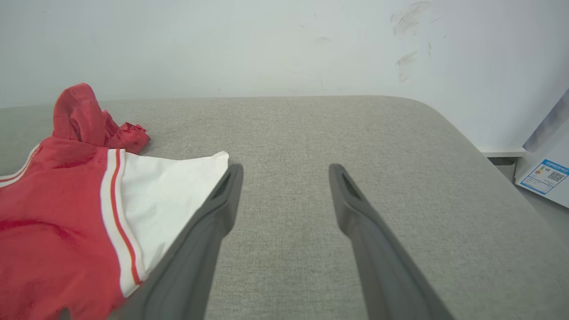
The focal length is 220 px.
### Distance of the point at (211, 34) from the lens (m)?
about 0.500 m

### I'd like the distance from the camera to the point at (321, 83). [m]
about 0.574 m

### Which is the more distant of the point at (275, 62) and the point at (483, 237)?
the point at (275, 62)

